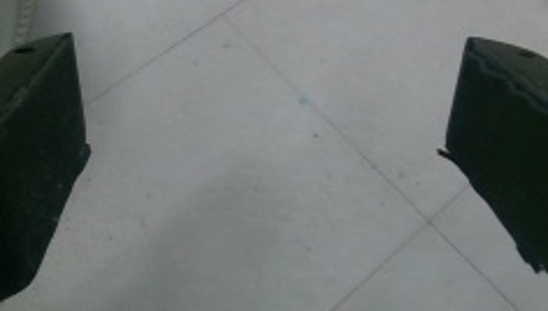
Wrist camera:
Figure out whether the surface at column 8, row 212 or the surface at column 465, row 277 is nearer the camera. Answer: The surface at column 8, row 212
Are the camera and the surface at column 340, row 89 less than 8 centimeters apart? Answer: Nope
So which is further, the surface at column 68, row 295 or the surface at column 523, row 154? Answer: The surface at column 68, row 295
What distance is the surface at column 170, row 19 from the camera at? Answer: ~16.8 centimeters
Estimate the distance from the camera to the surface at column 105, row 19. Answer: ~16.8 centimeters
